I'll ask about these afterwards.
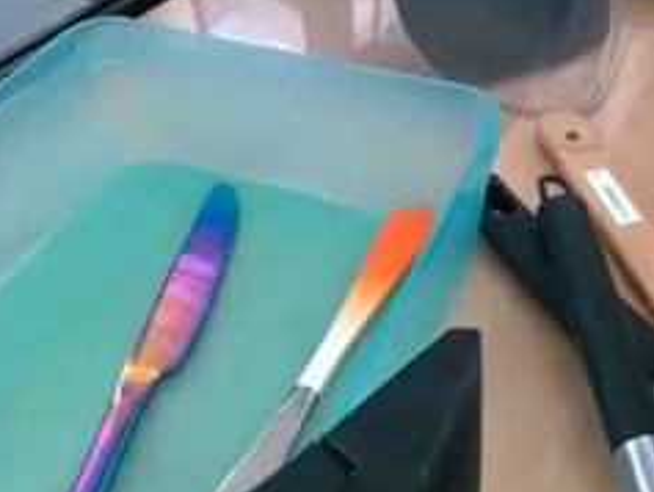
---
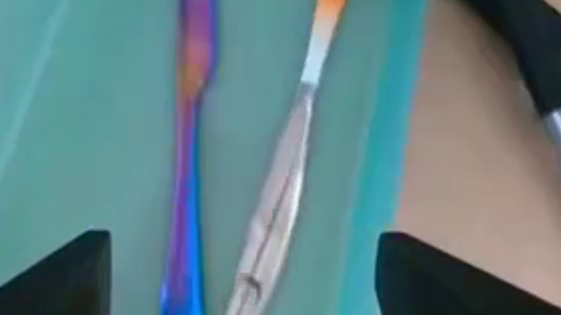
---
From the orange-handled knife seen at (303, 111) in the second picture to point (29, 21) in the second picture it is 14.9 cm.
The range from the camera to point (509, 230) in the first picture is 35.7 cm.
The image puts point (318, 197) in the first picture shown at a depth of 40.5 cm.
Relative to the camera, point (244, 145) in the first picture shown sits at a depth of 40.9 cm.
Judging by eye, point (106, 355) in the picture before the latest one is 34.9 cm from the camera.
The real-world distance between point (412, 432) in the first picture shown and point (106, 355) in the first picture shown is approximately 28.6 cm.
